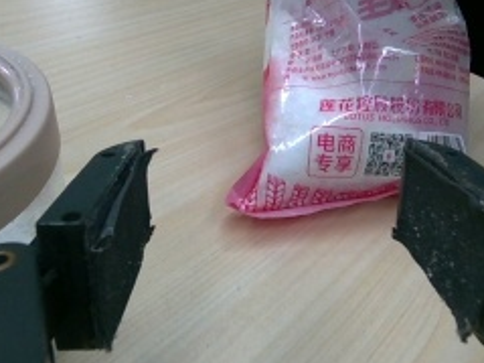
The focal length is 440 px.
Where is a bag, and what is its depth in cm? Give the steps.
Position in the image: (363, 78)
Opposite edges: (264, 56), (468, 56)
Size in the image = 468 - 264 = 204 px
Real size ≈ 11.3 cm
Distance = focal length · real size / size in the image = 440 · 11.3 / 204 = 24.4 cm
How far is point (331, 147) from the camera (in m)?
0.211
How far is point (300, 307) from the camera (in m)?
0.183
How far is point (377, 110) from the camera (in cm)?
22.2
